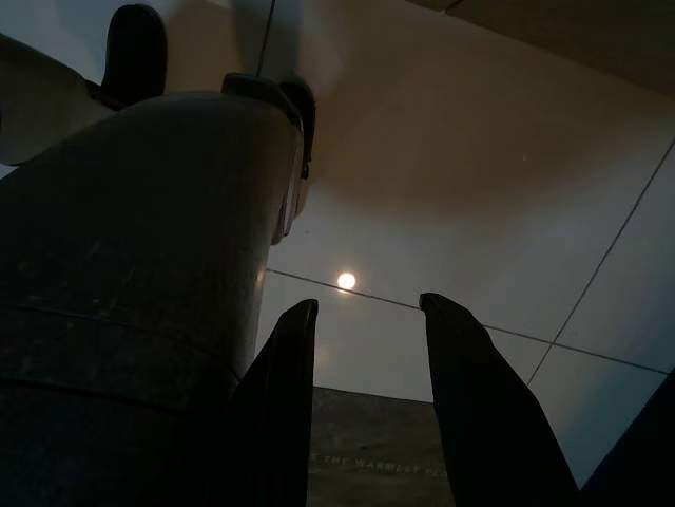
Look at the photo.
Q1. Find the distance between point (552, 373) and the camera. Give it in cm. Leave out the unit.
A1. 69.9

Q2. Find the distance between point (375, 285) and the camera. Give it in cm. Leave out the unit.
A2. 63.4

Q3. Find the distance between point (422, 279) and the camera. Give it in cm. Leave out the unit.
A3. 63.1

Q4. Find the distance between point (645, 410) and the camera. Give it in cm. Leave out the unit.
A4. 73.3

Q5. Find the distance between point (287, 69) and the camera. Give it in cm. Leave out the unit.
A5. 50.6

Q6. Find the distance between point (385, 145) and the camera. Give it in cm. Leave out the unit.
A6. 54.8

